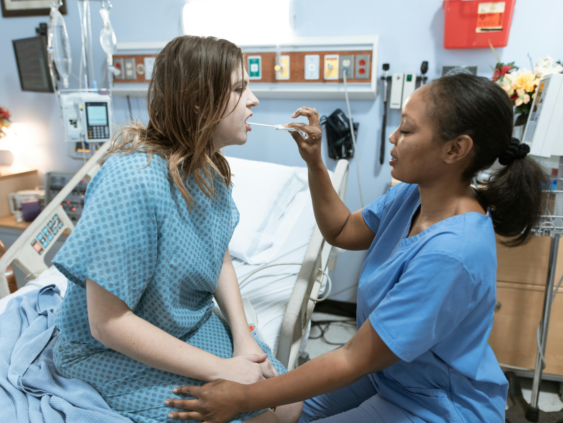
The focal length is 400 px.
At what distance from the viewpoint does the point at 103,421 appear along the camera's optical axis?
0.82 m

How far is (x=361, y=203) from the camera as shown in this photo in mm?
2316

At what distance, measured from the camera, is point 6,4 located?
2.63 meters

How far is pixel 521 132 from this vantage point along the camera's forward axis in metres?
1.74

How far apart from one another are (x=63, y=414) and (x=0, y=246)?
1.41 m

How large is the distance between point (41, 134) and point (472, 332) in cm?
295

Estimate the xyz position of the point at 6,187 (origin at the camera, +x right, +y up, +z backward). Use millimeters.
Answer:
(-1805, 155, -2663)

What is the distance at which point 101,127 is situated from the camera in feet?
7.30

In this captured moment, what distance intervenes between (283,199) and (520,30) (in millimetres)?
1379

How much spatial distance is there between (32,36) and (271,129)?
1723 mm

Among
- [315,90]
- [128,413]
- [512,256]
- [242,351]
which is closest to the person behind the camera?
[128,413]

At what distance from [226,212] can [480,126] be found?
0.63m

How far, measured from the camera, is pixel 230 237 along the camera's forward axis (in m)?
1.12

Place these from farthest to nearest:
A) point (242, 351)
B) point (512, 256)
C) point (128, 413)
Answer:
point (512, 256)
point (242, 351)
point (128, 413)

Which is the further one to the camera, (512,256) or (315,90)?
(315,90)

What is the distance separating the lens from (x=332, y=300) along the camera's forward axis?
258cm

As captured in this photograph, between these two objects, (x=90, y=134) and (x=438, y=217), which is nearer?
(x=438, y=217)

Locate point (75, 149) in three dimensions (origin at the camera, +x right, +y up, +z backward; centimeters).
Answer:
(-126, 38, -247)

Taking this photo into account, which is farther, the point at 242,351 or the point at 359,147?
the point at 359,147

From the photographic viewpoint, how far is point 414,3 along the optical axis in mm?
1994

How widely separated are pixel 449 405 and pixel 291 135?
0.78 m

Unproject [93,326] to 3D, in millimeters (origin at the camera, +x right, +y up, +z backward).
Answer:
(-378, -231, -813)

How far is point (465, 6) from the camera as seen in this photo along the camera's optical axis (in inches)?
73.4
